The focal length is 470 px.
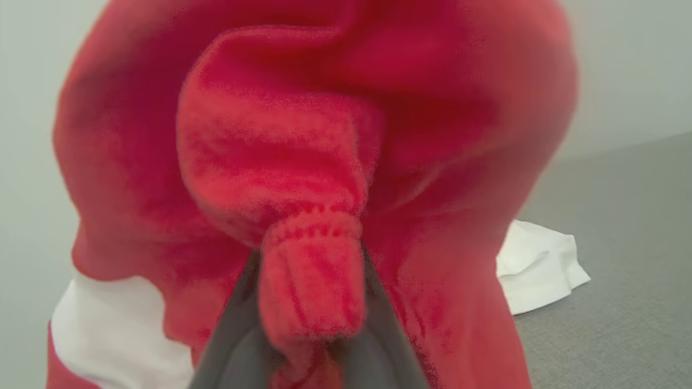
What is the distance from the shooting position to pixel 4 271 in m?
0.647

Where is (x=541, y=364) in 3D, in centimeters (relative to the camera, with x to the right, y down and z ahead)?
(14.1, 12.4, 35.7)

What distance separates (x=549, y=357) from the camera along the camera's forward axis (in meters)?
0.364

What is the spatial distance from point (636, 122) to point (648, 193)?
0.366m

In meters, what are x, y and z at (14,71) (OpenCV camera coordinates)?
(-0.440, -0.164, 0.567)

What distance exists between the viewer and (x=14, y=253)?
0.645m

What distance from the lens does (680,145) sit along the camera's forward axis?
2.311 feet

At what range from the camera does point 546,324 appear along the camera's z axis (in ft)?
1.296

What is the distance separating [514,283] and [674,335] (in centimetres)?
11.9

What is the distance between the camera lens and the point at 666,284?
1.403ft

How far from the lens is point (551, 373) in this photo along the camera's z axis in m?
0.350

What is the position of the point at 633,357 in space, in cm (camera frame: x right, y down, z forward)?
(20.9, 11.9, 35.9)

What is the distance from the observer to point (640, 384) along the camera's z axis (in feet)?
1.110

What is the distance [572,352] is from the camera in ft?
1.205
